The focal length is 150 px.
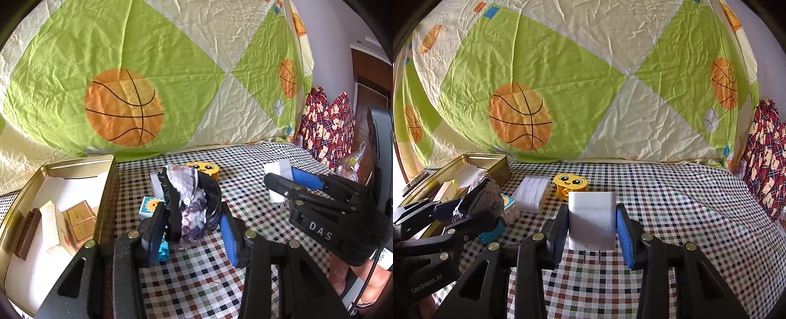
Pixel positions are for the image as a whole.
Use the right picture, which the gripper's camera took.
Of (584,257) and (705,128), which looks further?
(705,128)

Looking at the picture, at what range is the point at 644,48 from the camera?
227mm

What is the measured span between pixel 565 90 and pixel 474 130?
0.826 ft

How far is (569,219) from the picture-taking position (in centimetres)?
10.7

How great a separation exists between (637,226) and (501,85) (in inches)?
13.55

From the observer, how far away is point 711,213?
0.198 metres

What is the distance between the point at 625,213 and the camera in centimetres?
10.2

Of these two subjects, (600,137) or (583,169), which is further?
(583,169)

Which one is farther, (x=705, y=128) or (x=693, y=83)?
(x=705, y=128)

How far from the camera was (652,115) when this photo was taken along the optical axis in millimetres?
296

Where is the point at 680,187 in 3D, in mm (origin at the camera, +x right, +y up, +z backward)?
(184, -38, -272)

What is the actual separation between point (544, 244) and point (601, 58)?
0.310 metres

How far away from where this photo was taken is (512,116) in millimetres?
279

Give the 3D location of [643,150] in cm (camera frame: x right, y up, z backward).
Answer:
(12.1, 4.3, -33.8)

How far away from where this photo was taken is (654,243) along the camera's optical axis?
0.069 m

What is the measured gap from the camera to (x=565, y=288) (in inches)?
4.74

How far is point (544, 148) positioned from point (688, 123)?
350 millimetres

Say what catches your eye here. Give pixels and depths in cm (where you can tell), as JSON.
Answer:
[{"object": "white plug charger", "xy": [591, 218], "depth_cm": 10.6}, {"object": "yellow smiley block", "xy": [571, 187]}, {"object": "clear plastic case", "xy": [533, 194]}]
